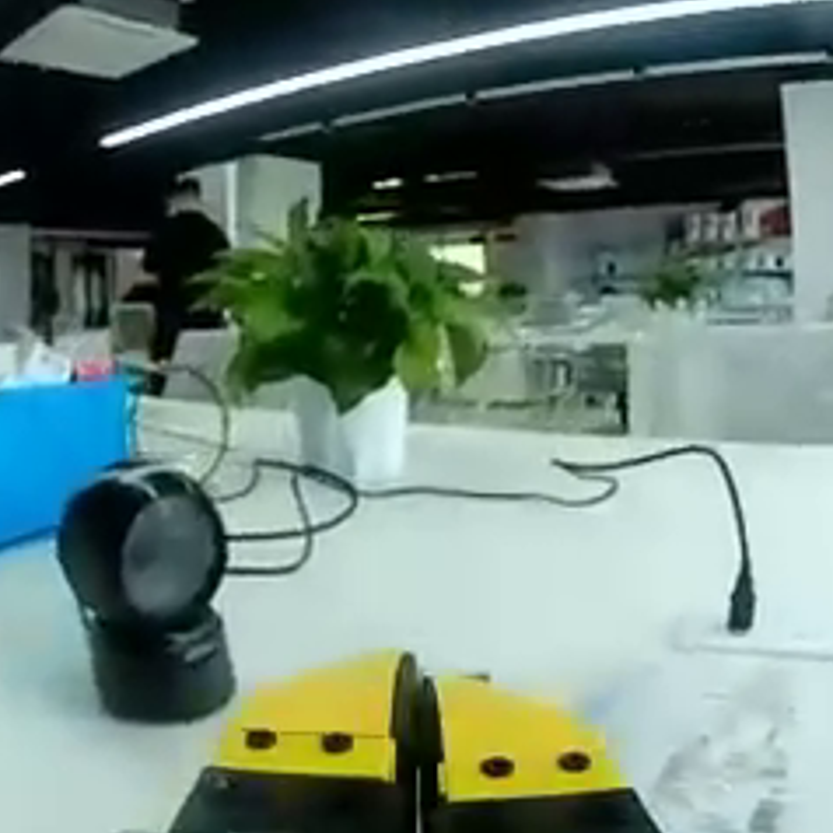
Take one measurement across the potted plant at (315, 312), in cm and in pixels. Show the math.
Actual size: about 27.4 cm
Endpoints: (233, 252), (422, 391)
Size in the image = sqrt((422 - 233)^2 + (391 - 252)^2) = 235 px
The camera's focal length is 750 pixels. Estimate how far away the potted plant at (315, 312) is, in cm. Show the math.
Depth = focal length * actual size / size in the image = 750 * 27.4 / 235 = 87.4 cm
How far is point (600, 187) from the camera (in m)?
5.289
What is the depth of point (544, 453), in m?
0.962
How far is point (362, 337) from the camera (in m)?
0.820
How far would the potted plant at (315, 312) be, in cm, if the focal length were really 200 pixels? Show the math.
Depth = focal length * actual size / size in the image = 200 * 27.4 / 235 = 23.3 cm
